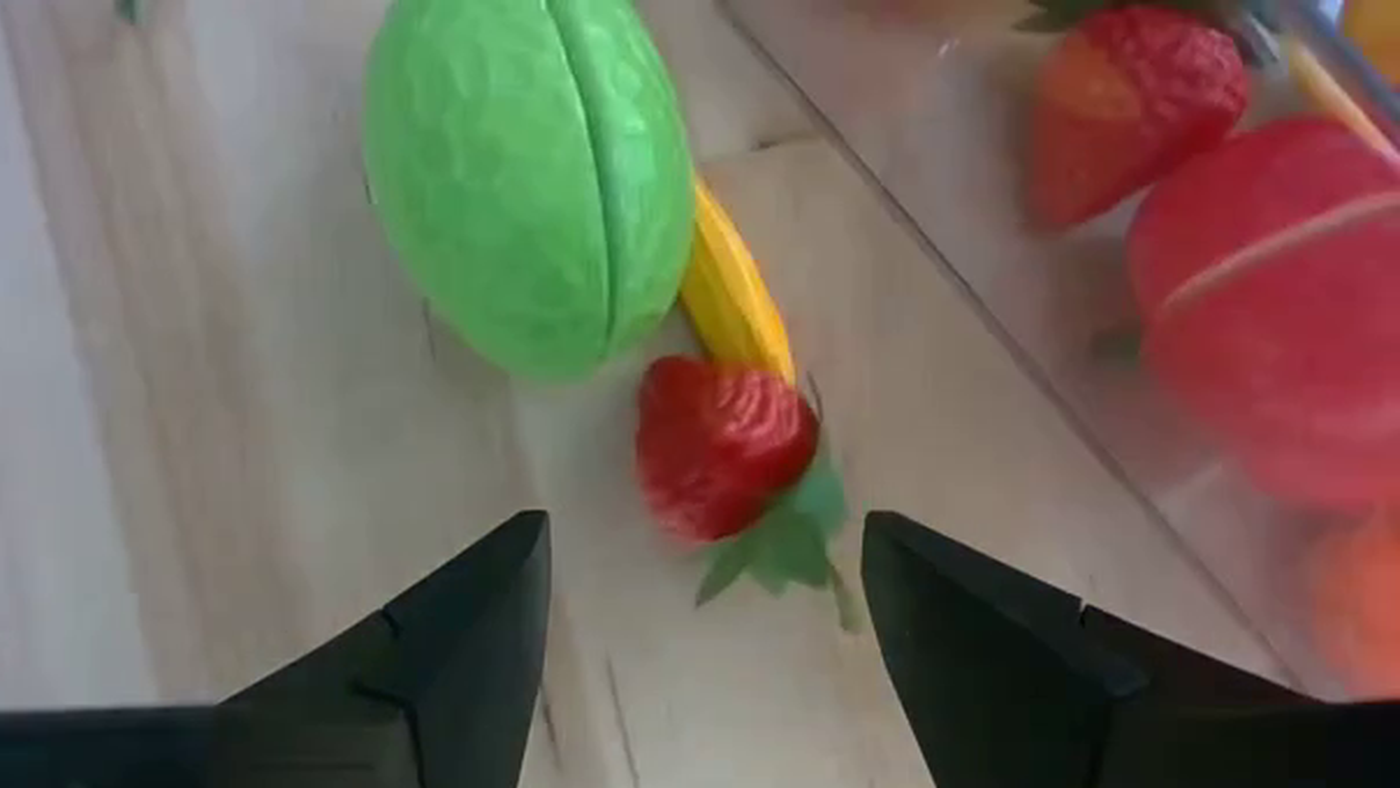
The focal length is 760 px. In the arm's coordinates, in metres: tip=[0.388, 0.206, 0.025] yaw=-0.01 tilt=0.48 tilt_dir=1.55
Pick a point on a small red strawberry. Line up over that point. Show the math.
Small red strawberry: at (724, 446)
Spot straight below the gripper: (723, 541)
Gap right in the image ~ 0.000 m
Gap up in the image ~ 0.014 m
Image right, in the arm's axes = (cos(yaw), sin(yaw)) = (cos(-0.01), sin(-0.01)) = (1.000, -0.010)
Image up, in the arm's axes = (-sin(yaw), cos(yaw)) = (0.010, 1.000)
Move = gap right * image right + gap up * image up = 0.000 * (1.000, -0.010) + 0.014 * (0.010, 1.000) = (0.000, 0.014) m
Goal = tip + move = (0.388, 0.206) + (0.000, 0.014) = (0.388, 0.220) m
Length of the move = sqrt(0.000**2 + 0.014**2) = 0.014 m
Lined up before the move (within 0.02 m)? 0.014 < 0.02, so yes
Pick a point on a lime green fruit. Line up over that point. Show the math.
Lime green fruit: at (534, 179)
Spot straight below the gripper: (723, 541)
Gap right in the image ~ -0.027 m
Gap up in the image ~ 0.048 m
Image right, in the arm's axes = (cos(yaw), sin(yaw)) = (cos(-0.01), sin(-0.01)) = (1.000, -0.010)
Image up, in the arm's axes = (-sin(yaw), cos(yaw)) = (0.010, 1.000)
Move = gap right * image right + gap up * image up = -0.027 * (1.000, -0.010) + 0.048 * (0.010, 1.000) = (-0.027, 0.048) m
Goal = tip + move = (0.388, 0.206) + (-0.027, 0.048) = (0.361, 0.254) m
Length of the move = sqrt((-0.027)**2 + 0.048**2) = 0.055 m
Lined up before the move (within 0.02 m)? 0.055 >= 0.02, so no
